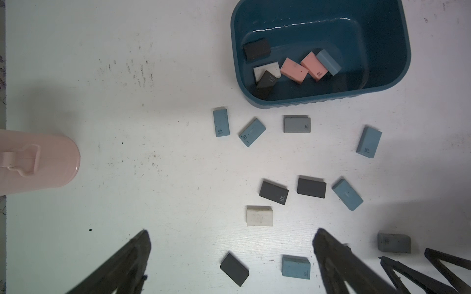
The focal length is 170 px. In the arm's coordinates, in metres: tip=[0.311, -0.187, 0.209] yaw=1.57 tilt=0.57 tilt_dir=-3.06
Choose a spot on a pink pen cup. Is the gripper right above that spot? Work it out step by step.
Pink pen cup: at (38, 163)
Where the gripper would land: (238, 187)
Error right in the image ≈ -0.294 m
Error up in the image ≈ 0.039 m
Image right, in the arm's axes = (cos(yaw), sin(yaw)) = (cos(1.57), sin(1.57)) = (0.001, 1.000)
Image up, in the arm's axes = (-sin(yaw), cos(yaw)) = (-1.000, 0.001)
Move = error right × image right + error up × image up = -0.294 × (0.001, 1.000) + 0.039 × (-1.000, 0.001) = (-0.039, -0.294) m
Target = tip + move = (0.311, -0.187) + (-0.039, -0.294) = (0.272, -0.481) m
Distance to move = √((-0.039)² + (-0.294)²) = 0.297 m
Lined up (within 0.02 m)? 0.297 ≥ 0.02, so no
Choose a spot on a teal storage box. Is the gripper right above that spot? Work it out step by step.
Teal storage box: at (382, 38)
Where the gripper would land: (238, 187)
Error right in the image ≈ 0.228 m
Error up in the image ≈ 0.223 m
Image right, in the arm's axes = (cos(yaw), sin(yaw)) = (cos(1.57), sin(1.57)) = (0.001, 1.000)
Image up, in the arm's axes = (-sin(yaw), cos(yaw)) = (-1.000, 0.001)
Move = error right × image right + error up × image up = 0.228 × (0.001, 1.000) + 0.223 × (-1.000, 0.001) = (-0.223, 0.228) m
Target = tip + move = (0.311, -0.187) + (-0.223, 0.228) = (0.088, 0.041) m
Distance to move = √((-0.223)² + 0.228²) = 0.319 m
Lined up (within 0.02 m)? 0.319 ≥ 0.02, so no
